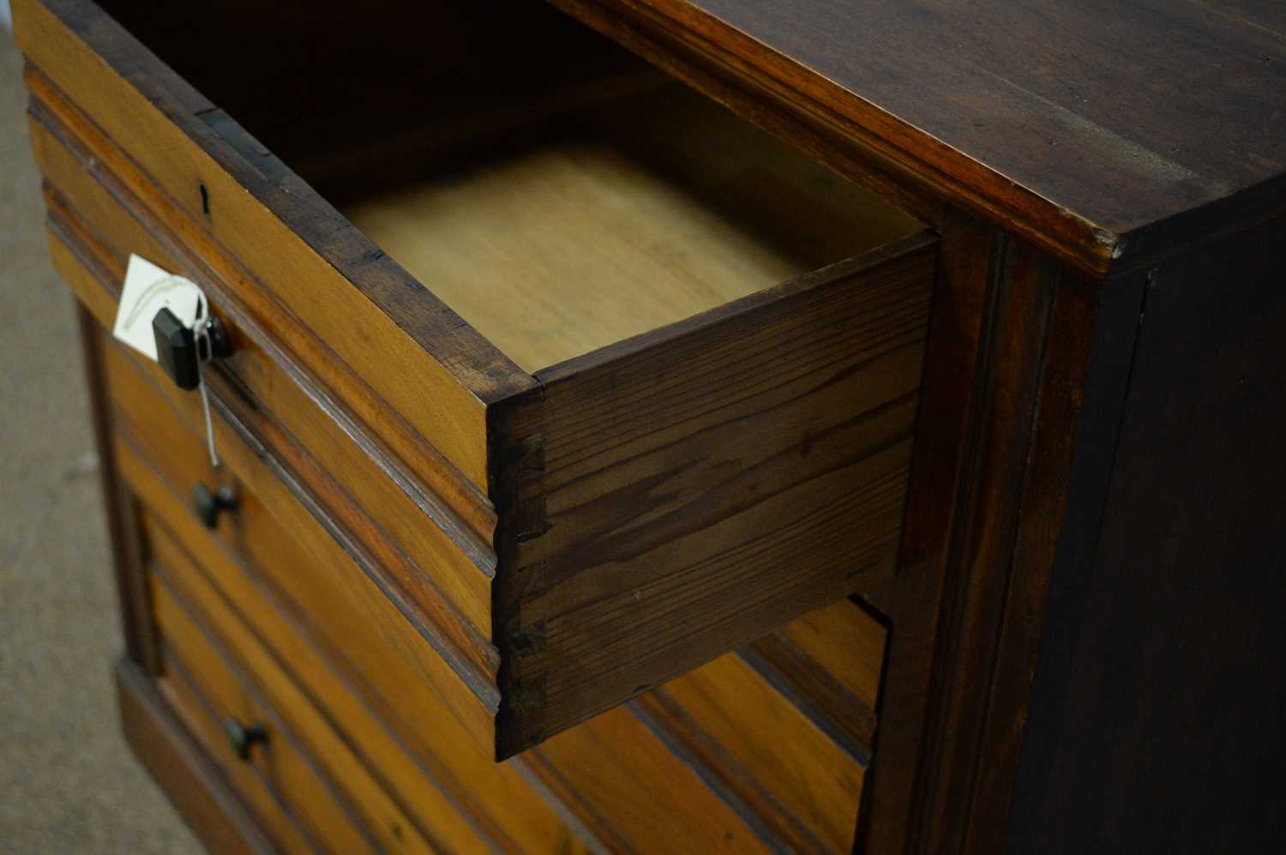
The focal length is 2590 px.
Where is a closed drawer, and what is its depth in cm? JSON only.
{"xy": [321, 634], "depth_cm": 161.3}
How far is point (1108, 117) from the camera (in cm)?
113.6
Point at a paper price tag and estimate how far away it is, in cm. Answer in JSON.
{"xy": [152, 301], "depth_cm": 136.9}
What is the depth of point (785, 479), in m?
1.20
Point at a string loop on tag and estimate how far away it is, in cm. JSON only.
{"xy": [201, 370], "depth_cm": 138.3}
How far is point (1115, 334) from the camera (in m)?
1.12
